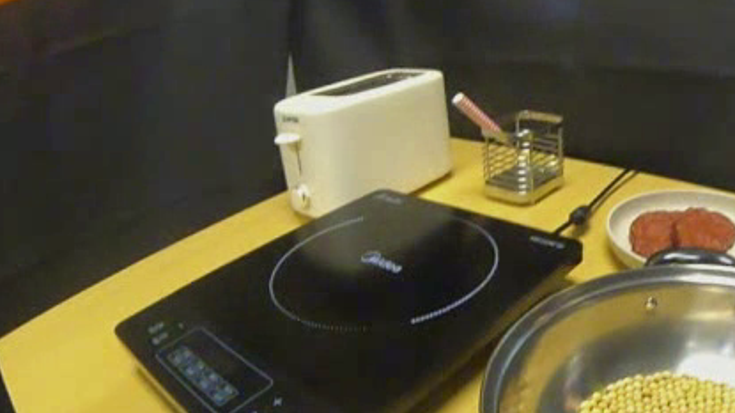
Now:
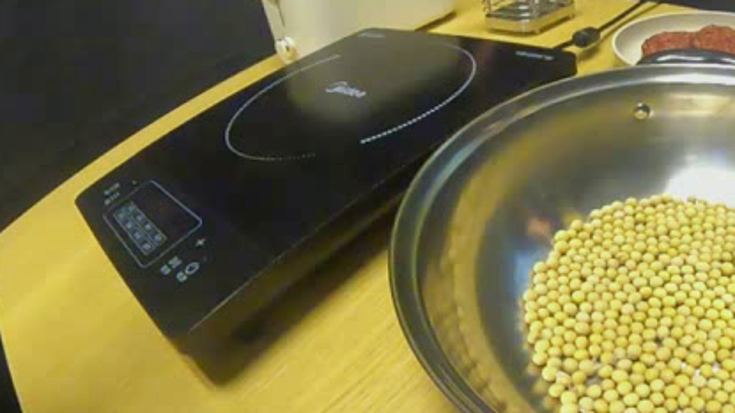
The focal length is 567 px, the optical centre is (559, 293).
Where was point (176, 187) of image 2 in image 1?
[231, 339]
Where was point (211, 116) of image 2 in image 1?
[247, 266]
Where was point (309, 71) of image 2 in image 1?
[337, 232]
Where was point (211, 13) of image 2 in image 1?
[209, 130]
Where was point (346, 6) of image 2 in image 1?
[359, 161]
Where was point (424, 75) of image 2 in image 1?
[445, 249]
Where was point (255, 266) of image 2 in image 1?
out of view
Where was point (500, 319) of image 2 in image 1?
out of view
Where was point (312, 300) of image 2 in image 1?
out of view
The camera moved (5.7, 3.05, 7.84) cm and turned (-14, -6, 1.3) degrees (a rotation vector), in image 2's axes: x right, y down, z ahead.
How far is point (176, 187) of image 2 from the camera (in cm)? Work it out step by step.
Match in image 1: (231, 339)
Lens distortion: too large to triangulate
Depth ≈ 30.8 cm
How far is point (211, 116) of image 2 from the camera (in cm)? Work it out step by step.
Match in image 1: (247, 266)
Lens distortion: too large to triangulate
Depth ≈ 38.2 cm
